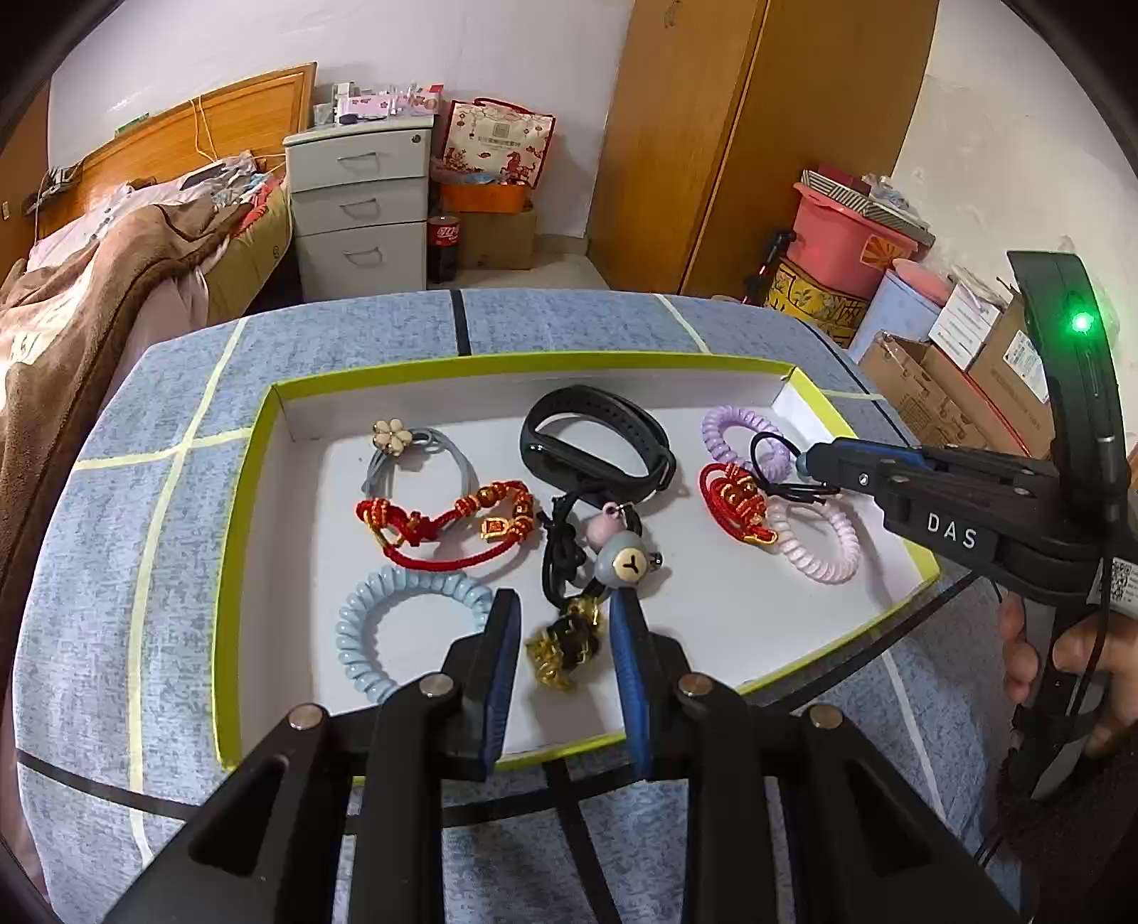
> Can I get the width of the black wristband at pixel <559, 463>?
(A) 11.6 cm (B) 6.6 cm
B
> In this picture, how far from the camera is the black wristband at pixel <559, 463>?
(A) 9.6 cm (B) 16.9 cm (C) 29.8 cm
B
